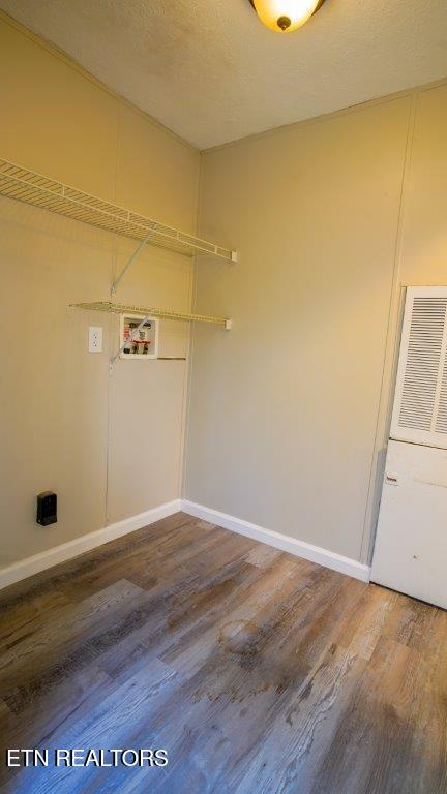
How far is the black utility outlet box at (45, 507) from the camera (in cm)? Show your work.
Edges: (46, 491), (46, 526)
True size: about 17.9 cm
Apparent size = 526 - 491 = 35 px
Focal length: about 390 px
Distance = focal length * true size / apparent size = 390 * 17.9 / 35 = 199.5 cm
